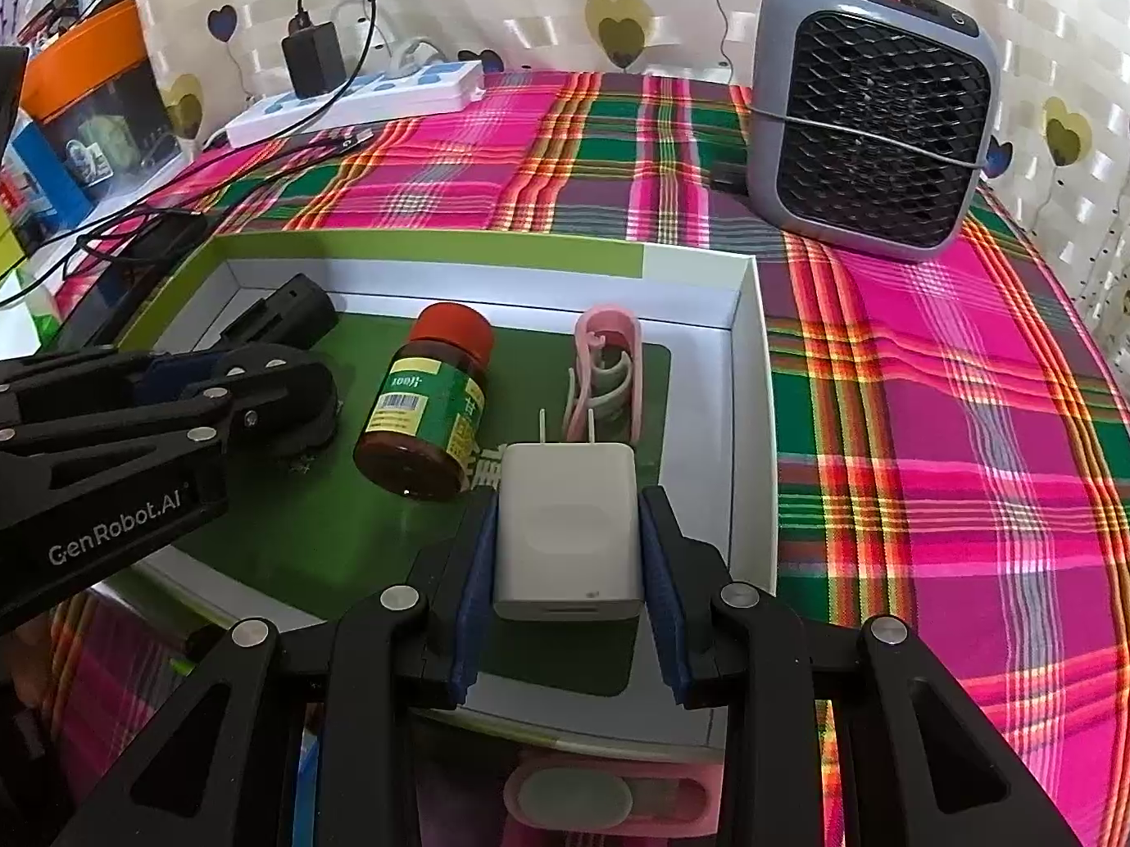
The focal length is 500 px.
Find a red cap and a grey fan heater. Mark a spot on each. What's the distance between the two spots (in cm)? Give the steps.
Red cap: at (455, 332), depth ≈ 14.8 cm
Grey fan heater: at (870, 120), depth ≈ 16.2 cm
Offset across the image ≈ 18.5 cm
Depth offset = 16.2 − 14.8 = 1.4 cm
Straight-line distance = √(offset across the image² + depth offset²) = √(18.5² + 1.4²) = 18.6 cm
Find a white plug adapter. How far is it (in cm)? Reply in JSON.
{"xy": [567, 530], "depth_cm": 10.7}
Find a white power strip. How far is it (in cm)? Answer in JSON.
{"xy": [358, 100], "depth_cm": 34.8}
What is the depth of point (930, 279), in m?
0.204
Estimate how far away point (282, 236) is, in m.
0.187
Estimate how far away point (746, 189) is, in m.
0.248
